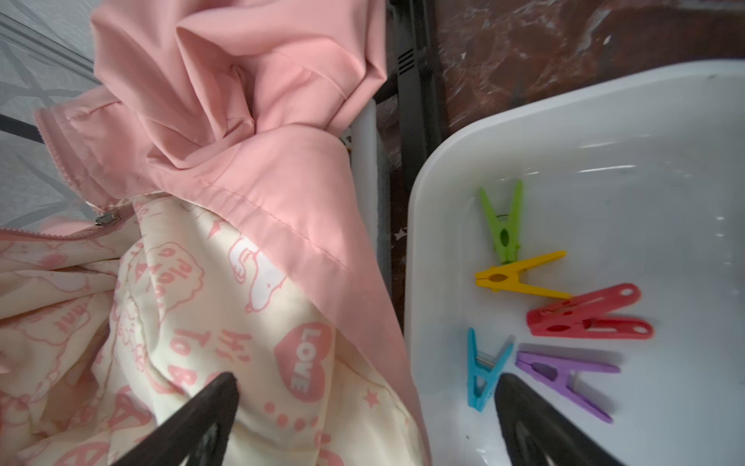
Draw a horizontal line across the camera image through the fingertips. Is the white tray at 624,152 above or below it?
Above
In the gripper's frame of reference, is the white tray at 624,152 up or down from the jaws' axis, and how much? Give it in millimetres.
Up 60 millimetres
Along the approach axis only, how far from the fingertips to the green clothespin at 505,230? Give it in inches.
4 inches
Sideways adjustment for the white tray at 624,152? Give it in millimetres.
Right 149 millimetres
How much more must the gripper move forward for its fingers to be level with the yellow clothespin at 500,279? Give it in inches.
4 inches
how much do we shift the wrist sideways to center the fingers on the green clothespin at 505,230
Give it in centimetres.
Right 10 centimetres
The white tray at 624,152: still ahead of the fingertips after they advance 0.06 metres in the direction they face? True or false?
True
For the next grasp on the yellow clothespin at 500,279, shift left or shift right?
Right
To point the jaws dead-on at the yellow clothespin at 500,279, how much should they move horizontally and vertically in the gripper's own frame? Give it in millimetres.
Right 95 millimetres and down 21 millimetres
